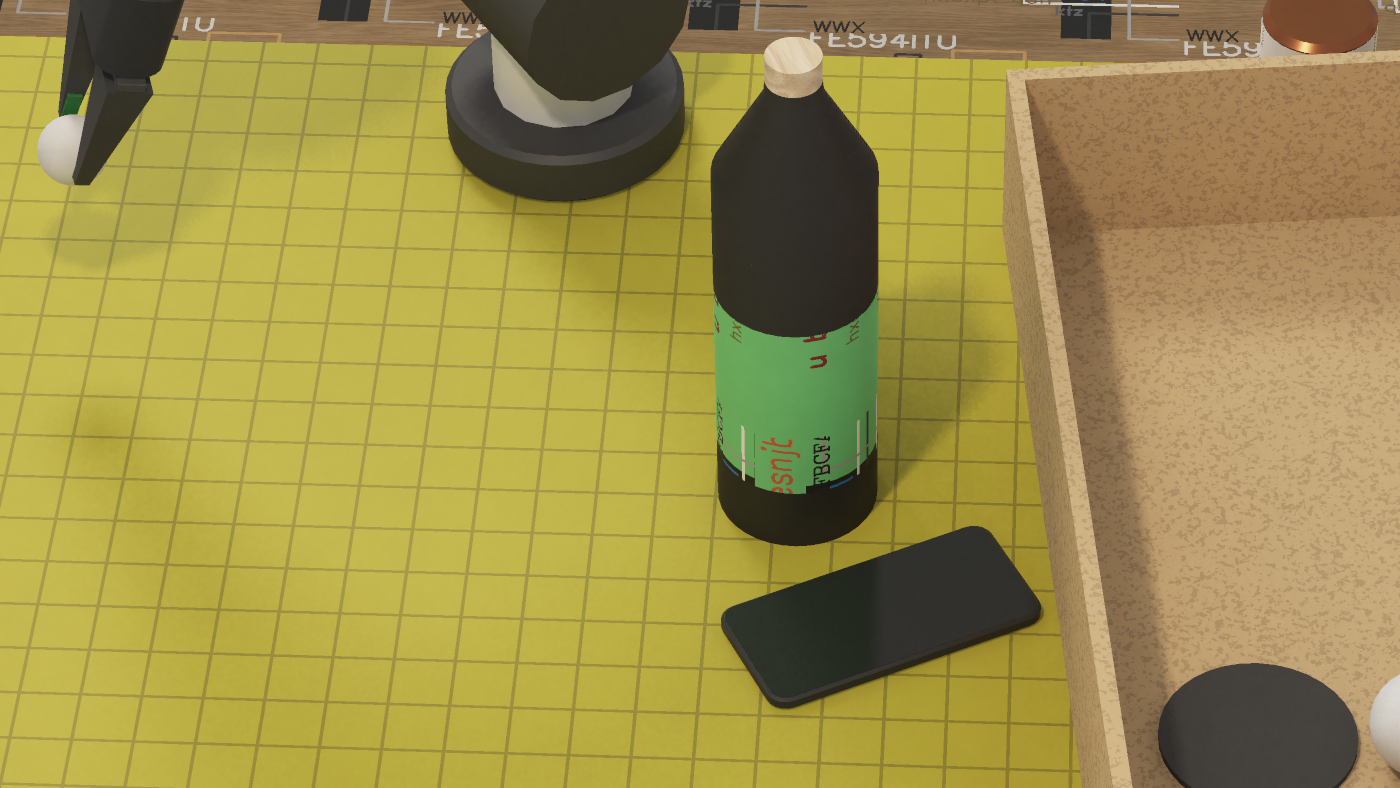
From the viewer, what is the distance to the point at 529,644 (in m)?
2.90

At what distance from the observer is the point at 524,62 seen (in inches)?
121.39

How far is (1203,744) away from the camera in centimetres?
282.3

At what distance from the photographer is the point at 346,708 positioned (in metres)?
2.86

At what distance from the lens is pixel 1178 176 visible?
3.10 m

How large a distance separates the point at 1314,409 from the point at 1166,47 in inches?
62.90

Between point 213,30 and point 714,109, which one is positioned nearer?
point 714,109

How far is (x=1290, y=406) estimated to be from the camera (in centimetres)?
301.5

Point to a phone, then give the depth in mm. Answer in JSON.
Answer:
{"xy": [880, 616], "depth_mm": 2894}

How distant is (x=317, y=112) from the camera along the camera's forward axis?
10.566 feet

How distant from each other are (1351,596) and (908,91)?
486 mm

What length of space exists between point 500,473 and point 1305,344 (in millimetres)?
462

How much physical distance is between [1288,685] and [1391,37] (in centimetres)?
181.1

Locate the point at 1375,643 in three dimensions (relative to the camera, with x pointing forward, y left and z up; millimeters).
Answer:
(2880, -360, -133)

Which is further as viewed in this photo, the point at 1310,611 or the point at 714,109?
the point at 714,109

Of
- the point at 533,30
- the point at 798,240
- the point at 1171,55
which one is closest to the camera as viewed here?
the point at 798,240

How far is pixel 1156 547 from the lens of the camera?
293.6cm

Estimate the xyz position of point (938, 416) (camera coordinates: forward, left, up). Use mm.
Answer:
(3019, -133, -13)
